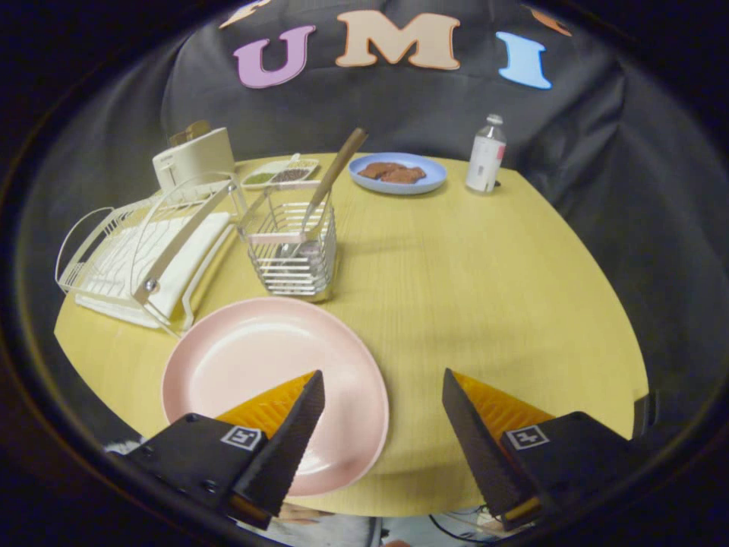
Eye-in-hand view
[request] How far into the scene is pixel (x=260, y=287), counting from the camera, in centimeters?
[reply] It's roughly 26.8 cm from the lens.
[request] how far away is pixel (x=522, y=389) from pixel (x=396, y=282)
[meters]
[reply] It comes to 0.185 m.
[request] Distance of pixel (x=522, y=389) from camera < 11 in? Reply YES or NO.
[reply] YES
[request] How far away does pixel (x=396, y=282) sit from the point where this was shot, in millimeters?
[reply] Roughly 269 mm.
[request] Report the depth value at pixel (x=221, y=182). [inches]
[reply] About 12.5 in from the camera.
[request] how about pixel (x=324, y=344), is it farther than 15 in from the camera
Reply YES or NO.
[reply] NO
